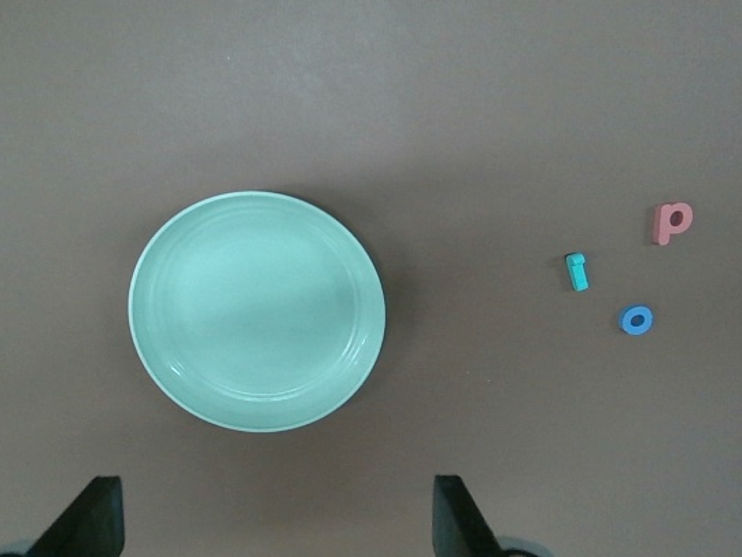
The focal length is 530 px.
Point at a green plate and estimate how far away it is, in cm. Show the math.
Location: (258, 301)
Endpoints: (129, 312), (384, 312)
Apparent size = 384 - 129 = 255 px
Actual size ~ 19.9 cm
Depth = focal length * actual size / apparent size = 530 * 19.9 / 255 = 41.4 cm
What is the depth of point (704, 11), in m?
0.37
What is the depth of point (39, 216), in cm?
41.4
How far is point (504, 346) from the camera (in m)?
0.44
